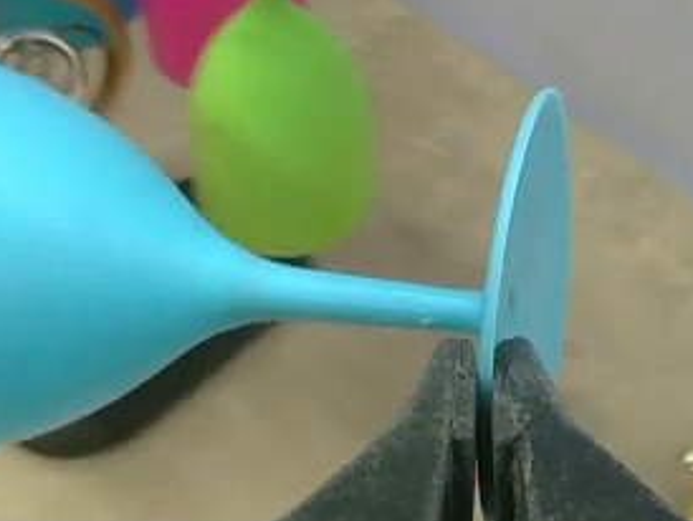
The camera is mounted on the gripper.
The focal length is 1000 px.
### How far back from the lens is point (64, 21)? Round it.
Around 45 centimeters.

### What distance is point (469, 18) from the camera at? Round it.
Around 75 centimeters.

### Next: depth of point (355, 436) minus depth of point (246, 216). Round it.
Around 15 centimeters.

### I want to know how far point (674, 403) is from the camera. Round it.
Around 60 centimeters.

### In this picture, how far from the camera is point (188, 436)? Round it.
Around 60 centimeters.

